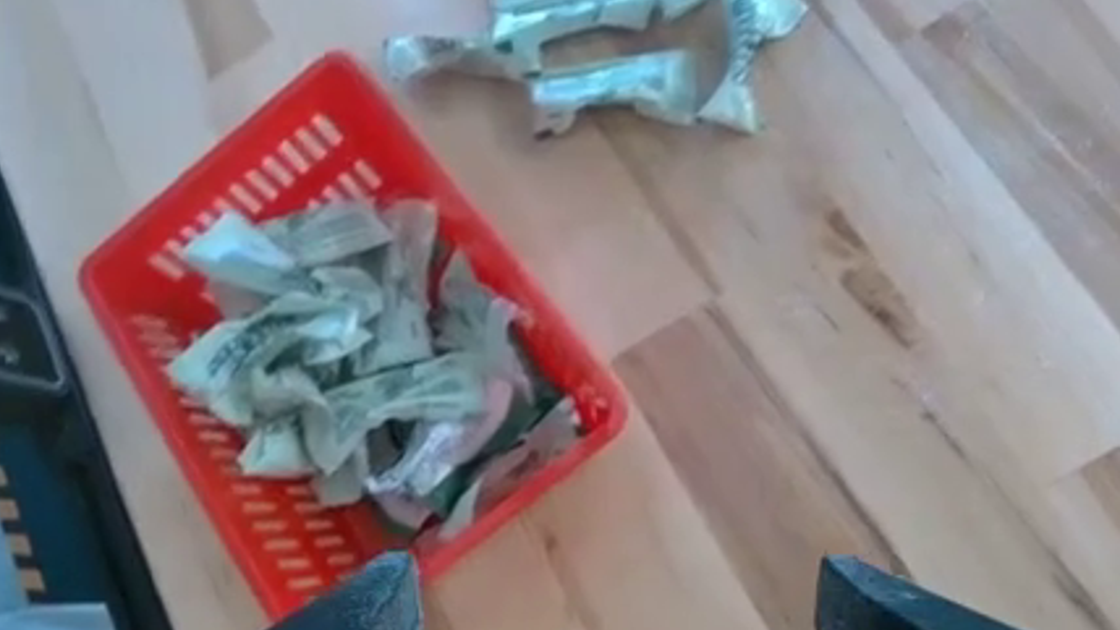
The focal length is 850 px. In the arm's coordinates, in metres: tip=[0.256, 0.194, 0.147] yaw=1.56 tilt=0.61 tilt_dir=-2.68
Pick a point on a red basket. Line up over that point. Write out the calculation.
Red basket: pixel (328, 147)
Where the gripper would land: (740, 588)
Offset right in the picture ≈ -0.125 m
Offset up in the picture ≈ 0.145 m
Picture right, in the arm's axes = (cos(yaw), sin(yaw)) = (cos(1.56), sin(1.56)) = (0.011, 1.000)
Picture up, in the arm's axes = (-sin(yaw), cos(yaw)) = (-1.000, 0.011)
Move = offset right × picture right + offset up × picture up = -0.125 × (0.011, 1.000) + 0.145 × (-1.000, 0.011) = (-0.146, -0.123) m
Target = tip + move = (0.256, 0.194) + (-0.146, -0.123) = (0.110, 0.071) m
Distance to move = √((-0.146)² + (-0.123)²) = 0.191 m
Already lined up (within 0.02 m)? 0.191 ≥ 0.02, so no
